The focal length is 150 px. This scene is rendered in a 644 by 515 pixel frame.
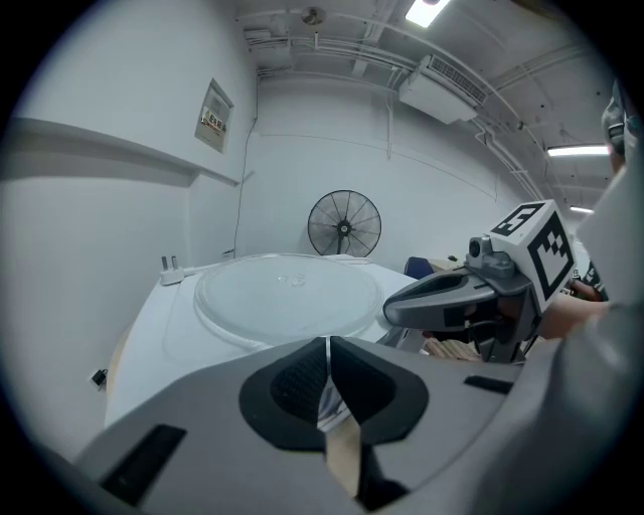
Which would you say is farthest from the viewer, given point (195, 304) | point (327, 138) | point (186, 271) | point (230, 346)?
point (327, 138)

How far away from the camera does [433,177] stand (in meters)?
1.71

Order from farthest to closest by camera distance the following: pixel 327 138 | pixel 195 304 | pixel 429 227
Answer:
pixel 429 227 > pixel 327 138 > pixel 195 304

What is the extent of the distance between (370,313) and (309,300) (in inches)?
2.76

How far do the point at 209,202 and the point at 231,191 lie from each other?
0.39 metres

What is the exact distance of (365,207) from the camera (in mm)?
1505

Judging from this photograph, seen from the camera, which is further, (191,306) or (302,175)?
(302,175)

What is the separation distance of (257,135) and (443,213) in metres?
2.74

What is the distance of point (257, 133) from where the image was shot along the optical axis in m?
1.42

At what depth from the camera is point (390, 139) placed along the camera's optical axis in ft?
5.06

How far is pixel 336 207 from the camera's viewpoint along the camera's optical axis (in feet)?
5.03

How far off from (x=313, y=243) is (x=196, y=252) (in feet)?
3.70

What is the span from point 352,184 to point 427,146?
1305 mm

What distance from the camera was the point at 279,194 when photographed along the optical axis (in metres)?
1.66

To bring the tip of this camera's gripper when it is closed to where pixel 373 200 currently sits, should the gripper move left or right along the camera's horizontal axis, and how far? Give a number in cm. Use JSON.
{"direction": "right", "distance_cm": 61.1}

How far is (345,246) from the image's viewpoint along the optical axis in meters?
1.69

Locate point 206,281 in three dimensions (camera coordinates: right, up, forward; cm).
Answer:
(-16.1, -2.9, 17.7)

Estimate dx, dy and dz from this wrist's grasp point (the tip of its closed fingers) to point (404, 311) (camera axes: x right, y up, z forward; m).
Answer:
(0.065, 0.007, 0.016)

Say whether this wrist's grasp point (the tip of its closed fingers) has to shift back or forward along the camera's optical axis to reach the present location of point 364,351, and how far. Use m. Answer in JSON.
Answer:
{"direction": "back", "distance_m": 0.029}

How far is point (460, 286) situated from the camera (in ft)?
0.36

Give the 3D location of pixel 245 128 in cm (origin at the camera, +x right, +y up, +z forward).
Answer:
(-90.9, 152.5, 129.4)

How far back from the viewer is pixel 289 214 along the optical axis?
68.08 inches

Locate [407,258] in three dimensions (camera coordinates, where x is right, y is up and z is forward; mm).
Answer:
(1184, 34, 2008)

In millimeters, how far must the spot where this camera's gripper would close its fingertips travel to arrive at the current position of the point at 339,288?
98

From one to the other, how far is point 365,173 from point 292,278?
6.230ft

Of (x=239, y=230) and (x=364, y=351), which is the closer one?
(x=364, y=351)
